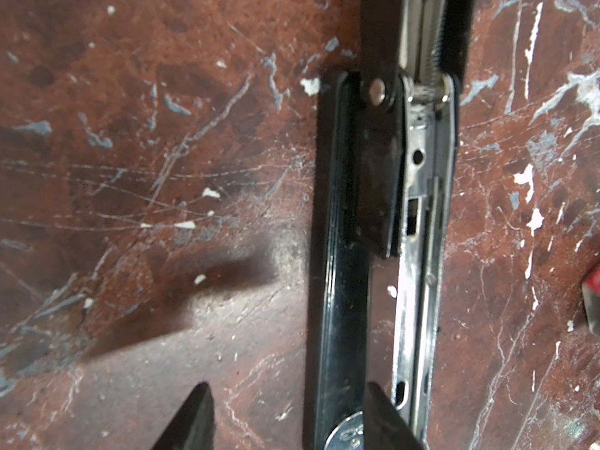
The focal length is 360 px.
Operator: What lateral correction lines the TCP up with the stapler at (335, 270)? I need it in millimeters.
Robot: Something like 17 millimeters right.
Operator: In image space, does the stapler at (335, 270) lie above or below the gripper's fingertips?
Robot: In the 2D image, the stapler at (335, 270) is above the gripper's fingertips.
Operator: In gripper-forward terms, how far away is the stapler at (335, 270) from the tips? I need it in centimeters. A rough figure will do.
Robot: 4 centimeters along the approach axis.
